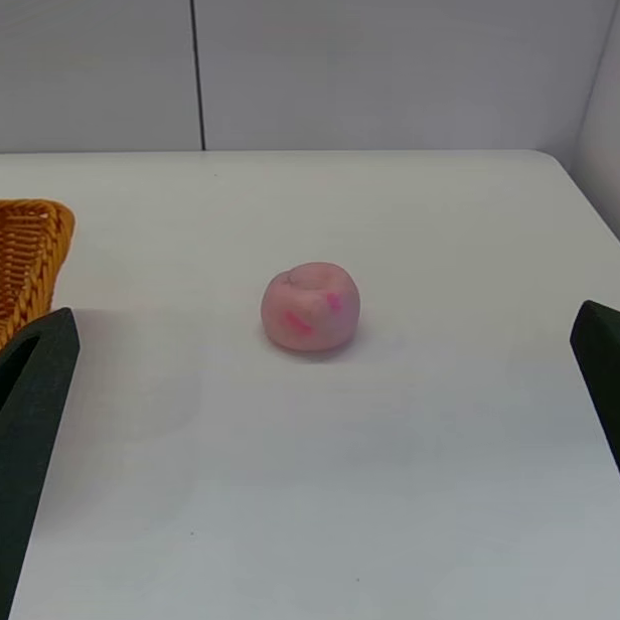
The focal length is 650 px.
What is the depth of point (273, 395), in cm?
39.2
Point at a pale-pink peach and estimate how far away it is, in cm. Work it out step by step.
Pixel: (309, 297)
Edges: (262, 306), (359, 306)
Size in the image = 359 − 262 = 97 px
Real size ≈ 6.1 cm
Distance = focal length × real size ÷ size in the image = 650 × 6.1 ÷ 97 = 40.9 cm
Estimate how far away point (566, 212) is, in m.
0.559
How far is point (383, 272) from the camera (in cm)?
49.3
